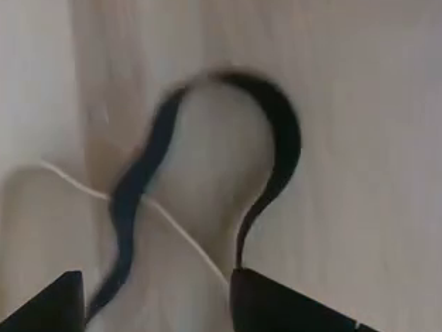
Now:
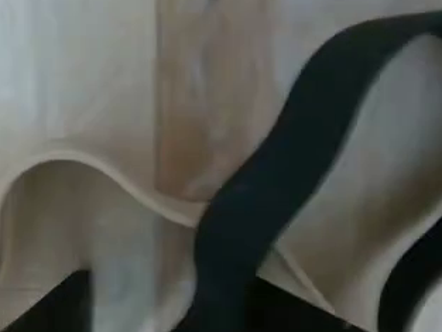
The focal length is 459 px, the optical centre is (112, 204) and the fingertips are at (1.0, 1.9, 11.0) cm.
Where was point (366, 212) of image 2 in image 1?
[220, 192]
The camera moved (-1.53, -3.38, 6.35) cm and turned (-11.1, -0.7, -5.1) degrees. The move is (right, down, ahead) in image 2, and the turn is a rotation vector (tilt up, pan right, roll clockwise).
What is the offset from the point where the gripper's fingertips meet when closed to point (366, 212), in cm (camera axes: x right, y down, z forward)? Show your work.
In image 1: (220, 192)
Lens distortion: small
With the camera's turn undone = (220, 192) rotated by (11.1, 0.7, 5.1) degrees = (233, 112)
Parallax in x = 233 - 366 = -133 px
Pixels from centre = 233 - 112 = 121 px
Depth = (focal length * move right - pixels from centre * move ahead) / parallax = (459 * (-1.53) - 121 * 6.35) / (-133) = (-702.27 - 768.35) / (-133) = -1470.62 / (-133) = 11.1 cm
Right of the camera = (x - centre x) * depth / focal length = (366 - 112) * 11.1 / 459 = 6.1 cm
Down from the camera = (y - centre y) * depth / focal length = (212 - 204) * 11.1 / 459 = 0.2 cm
Offset = (right, down, depth) - fingertips = (6.1, 0.2, 11.1) - (1.0, 1.9, 11.0) = (5.1, -1.7, 0.1) cm
If I closed now, would that point be between the fingertips? no
